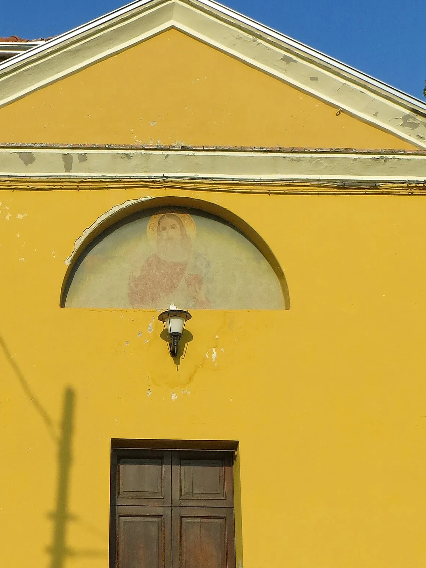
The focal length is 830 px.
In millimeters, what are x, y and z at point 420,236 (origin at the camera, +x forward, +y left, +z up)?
(8506, -2101, 485)

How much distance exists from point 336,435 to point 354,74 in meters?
3.78

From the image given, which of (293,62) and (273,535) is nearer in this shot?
(273,535)

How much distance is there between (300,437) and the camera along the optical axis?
25.5 ft

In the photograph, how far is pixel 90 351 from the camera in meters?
7.88

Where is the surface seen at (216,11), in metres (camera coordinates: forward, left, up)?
(8.95, -0.04, 2.95)

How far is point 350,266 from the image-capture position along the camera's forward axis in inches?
329

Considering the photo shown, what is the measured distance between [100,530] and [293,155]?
163 inches

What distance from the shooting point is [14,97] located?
8.60 m

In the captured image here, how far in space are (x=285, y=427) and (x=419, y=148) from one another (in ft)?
10.8

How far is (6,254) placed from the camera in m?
8.14

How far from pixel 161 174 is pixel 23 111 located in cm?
161

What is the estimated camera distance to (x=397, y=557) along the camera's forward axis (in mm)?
7522

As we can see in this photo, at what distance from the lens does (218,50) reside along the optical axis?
9020mm

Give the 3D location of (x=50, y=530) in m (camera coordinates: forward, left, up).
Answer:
(7.37, 1.45, -2.21)

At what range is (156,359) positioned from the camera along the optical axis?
7.91 meters

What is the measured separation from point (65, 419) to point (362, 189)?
380 centimetres

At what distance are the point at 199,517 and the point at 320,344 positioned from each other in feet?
6.57

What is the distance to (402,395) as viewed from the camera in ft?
26.2
